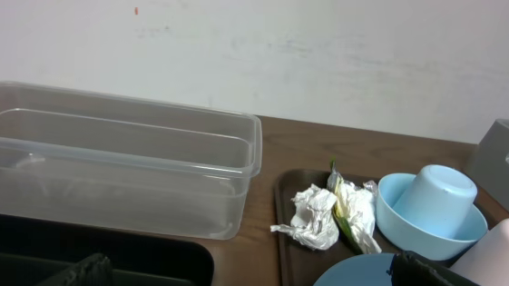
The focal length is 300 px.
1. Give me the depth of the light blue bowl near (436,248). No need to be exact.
It's about 306 millimeters away.
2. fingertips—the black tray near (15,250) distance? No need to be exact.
273 millimeters.
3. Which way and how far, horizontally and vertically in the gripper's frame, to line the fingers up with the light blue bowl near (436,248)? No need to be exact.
In the gripper frame, pointing the fingers straight at the light blue bowl near (436,248) calls for a shift of 195 millimeters to the right and 142 millimeters down.
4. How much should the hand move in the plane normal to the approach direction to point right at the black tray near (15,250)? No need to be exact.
The alignment correction needed for the black tray near (15,250) in the end effector's frame is 212 millimeters to the left and 113 millimeters down.
